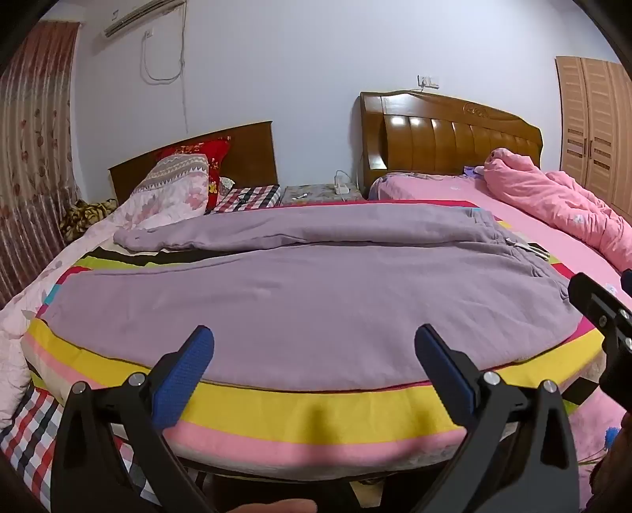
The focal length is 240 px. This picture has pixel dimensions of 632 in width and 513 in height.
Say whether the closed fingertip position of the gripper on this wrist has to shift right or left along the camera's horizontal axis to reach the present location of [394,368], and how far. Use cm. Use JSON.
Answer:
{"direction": "right", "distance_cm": 6.7}

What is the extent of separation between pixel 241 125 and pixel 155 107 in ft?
2.497

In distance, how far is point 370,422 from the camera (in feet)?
0.479

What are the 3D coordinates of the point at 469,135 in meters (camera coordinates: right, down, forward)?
(1.099, -0.886, 1.300)

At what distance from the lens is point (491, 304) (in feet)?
0.715

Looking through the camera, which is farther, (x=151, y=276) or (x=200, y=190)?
(x=200, y=190)

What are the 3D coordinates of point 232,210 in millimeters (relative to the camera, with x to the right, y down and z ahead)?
(-445, -276, 1261)

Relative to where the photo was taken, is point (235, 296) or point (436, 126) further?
point (436, 126)

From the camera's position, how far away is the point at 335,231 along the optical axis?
378 mm

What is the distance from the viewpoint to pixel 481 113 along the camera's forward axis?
4.121ft

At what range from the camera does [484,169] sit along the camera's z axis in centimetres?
111.4

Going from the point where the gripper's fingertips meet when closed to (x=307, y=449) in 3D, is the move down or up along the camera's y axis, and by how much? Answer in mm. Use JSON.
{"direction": "down", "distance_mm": 96}

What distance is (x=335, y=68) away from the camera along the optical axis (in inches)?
49.17

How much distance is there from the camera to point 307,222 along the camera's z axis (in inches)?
17.57

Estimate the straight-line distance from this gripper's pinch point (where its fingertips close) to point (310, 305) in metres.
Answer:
0.131

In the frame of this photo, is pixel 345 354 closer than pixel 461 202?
Yes

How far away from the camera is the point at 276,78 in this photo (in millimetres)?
1272

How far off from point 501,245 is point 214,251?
487 mm

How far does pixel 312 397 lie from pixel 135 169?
2042mm

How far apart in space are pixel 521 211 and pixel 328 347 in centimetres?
112.9

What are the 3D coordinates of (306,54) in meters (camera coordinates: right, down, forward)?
(-0.050, -1.376, 1.191)

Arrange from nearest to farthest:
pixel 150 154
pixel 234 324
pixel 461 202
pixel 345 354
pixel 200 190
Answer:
pixel 345 354 → pixel 234 324 → pixel 461 202 → pixel 200 190 → pixel 150 154

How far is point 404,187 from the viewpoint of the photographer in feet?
3.632

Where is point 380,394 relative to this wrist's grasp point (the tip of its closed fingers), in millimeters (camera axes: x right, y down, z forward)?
(52, 70, 36)

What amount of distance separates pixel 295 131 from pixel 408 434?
5.481 feet

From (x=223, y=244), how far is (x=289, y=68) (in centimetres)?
150.7

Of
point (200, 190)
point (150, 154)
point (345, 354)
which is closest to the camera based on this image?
point (345, 354)
